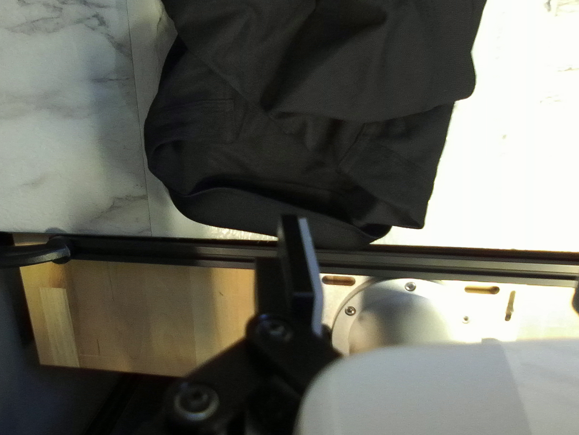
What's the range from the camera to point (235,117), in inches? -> 14.6 in
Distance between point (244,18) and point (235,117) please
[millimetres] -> 69 mm
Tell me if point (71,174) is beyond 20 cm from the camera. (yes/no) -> yes
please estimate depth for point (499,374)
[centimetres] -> 7.5 cm
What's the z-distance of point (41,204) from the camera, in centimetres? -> 44.3 cm
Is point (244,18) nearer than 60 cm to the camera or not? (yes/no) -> yes
